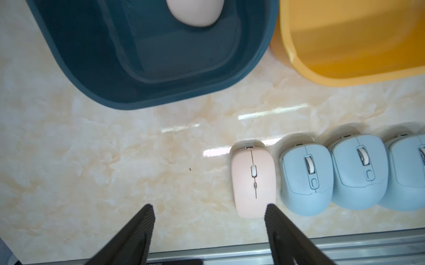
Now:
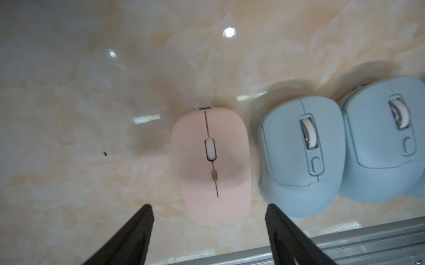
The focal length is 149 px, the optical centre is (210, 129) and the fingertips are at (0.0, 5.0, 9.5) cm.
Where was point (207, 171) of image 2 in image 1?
[251, 183]
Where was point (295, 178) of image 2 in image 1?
[302, 190]
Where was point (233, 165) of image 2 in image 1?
[266, 180]
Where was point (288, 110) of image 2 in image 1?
[297, 151]
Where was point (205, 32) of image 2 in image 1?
[252, 110]
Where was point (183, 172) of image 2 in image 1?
[236, 182]
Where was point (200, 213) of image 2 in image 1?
[244, 209]
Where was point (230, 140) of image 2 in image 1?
[265, 166]
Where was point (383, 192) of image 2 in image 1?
[360, 202]
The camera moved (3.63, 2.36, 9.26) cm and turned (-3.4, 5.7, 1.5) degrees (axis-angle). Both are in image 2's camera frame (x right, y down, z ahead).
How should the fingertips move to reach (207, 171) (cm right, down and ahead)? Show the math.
Same point in image 1: (251, 183)
Lens distortion: small
With the camera's turn undone = (251, 183) rotated by (3.4, -5.7, -1.5) degrees = (236, 171)
Disparity in x = 236 - 207 = 29 px
Pixels from centre = 236 - 210 = 26 px
Depth = (focal length * move right - pixels from centre * move ahead) / disparity = (149 * 3.63 - 26 * 9.26) / 29 = (540.87 - 240.76) / 29 = 300.11 / 29 = 10.3 cm
Right of the camera ≈ -0.2 cm
Down from the camera ≈ 2.7 cm
Offset = (right, down, depth) - fingertips = (-0.2, 2.7, 10.3) - (0.0, 5.0, 9.5) = (-0.2, -2.3, 0.8) cm
Would closing now pinch that exact spot? no
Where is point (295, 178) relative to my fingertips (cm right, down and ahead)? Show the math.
Same point in image 1: (302, 190)
Lens distortion: small
With the camera's turn undone = (302, 190) rotated by (3.4, -5.7, -1.5) degrees = (282, 175)
Disparity in x = 282 - 295 = -13 px
Pixels from centre = 282 - 210 = 72 px
Depth = (focal length * move right - pixels from centre * move ahead) / disparity = (149 * 3.63 - 72 * 9.26) / (-13) = (540.87 - 666.72) / (-13) = -125.85 / (-13) = 9.7 cm
Right of the camera ≈ 5.5 cm
Down from the camera ≈ 3.0 cm
Offset = (right, down, depth) - fingertips = (5.5, 3.0, 9.7) - (0.0, 5.0, 9.5) = (5.5, -2.0, 0.2) cm
Would closing now pinch that exact spot? no
